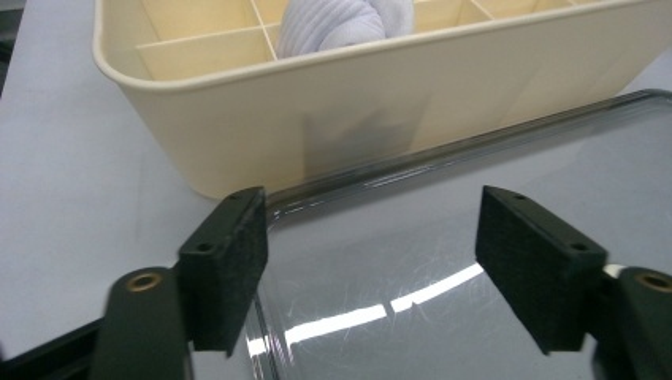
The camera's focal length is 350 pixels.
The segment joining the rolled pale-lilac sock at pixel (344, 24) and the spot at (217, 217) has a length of 11 cm.
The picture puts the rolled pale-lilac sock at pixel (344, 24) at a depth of 15 cm.
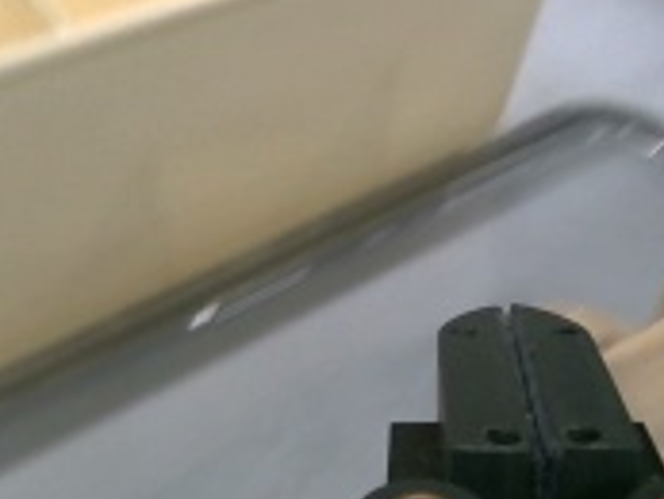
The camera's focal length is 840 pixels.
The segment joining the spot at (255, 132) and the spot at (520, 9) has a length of 7 cm.
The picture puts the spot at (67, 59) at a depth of 13 cm.
